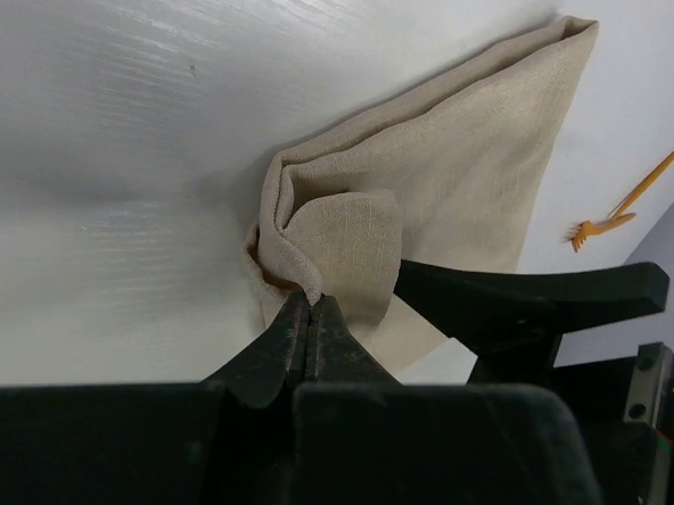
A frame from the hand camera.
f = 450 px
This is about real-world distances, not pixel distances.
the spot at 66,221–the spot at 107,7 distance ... 6.3 cm
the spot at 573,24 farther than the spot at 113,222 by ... 7.4 cm
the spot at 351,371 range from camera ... 8.2 cm
